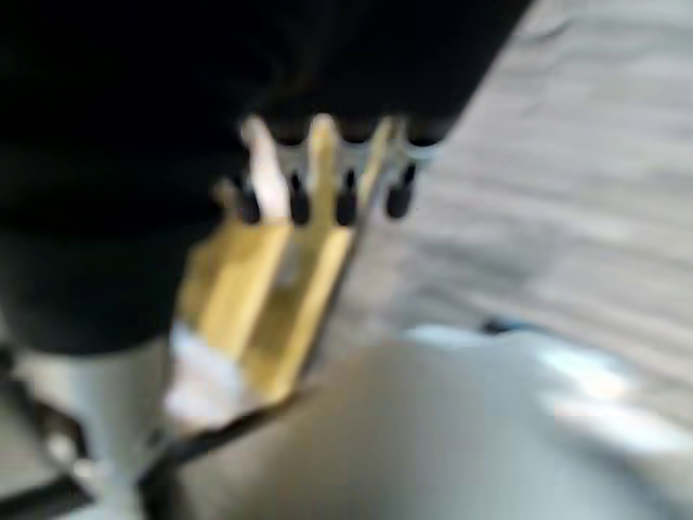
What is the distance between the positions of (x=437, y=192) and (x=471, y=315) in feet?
0.750

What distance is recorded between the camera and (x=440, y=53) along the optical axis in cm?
7.1

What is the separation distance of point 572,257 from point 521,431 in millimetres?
455

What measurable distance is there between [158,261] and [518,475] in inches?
7.00

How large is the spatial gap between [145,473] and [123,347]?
0.337ft

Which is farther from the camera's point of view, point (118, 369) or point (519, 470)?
point (519, 470)

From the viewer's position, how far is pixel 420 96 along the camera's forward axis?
8.2cm

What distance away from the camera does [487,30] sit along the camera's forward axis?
2.70 inches

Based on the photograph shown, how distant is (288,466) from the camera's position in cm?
17.5

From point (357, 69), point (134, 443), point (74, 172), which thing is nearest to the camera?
point (74, 172)

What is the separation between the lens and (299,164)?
0.435 feet

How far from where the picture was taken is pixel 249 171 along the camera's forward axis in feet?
0.383

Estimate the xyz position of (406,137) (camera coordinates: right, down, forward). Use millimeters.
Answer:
(23, -43, 105)

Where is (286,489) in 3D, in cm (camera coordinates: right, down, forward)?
(-2.2, 10.6, 17.1)

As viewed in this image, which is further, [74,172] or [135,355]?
[135,355]

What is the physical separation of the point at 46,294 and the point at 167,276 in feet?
0.087

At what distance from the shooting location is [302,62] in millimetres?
63

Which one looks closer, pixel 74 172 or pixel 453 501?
pixel 74 172

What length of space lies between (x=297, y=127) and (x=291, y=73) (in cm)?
4.3

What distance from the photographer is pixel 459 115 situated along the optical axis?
9.0 centimetres

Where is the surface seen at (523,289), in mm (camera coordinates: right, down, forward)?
(307, 21, 544)

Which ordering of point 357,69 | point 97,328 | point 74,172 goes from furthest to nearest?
point 97,328 > point 357,69 > point 74,172

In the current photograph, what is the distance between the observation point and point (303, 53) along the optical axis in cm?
6.2
